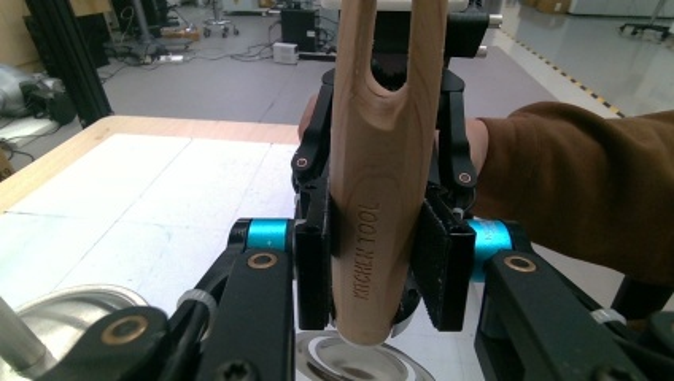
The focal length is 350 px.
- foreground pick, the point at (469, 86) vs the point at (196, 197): The point at (196, 197)
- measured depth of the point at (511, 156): 0.8 feet
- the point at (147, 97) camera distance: 7.3 feet
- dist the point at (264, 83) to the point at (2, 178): 5.1 feet
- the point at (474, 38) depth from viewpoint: 0.5 feet
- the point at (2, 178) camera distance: 4.7 feet
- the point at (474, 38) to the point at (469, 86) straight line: 8.6 feet
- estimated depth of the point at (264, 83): 8.1 feet
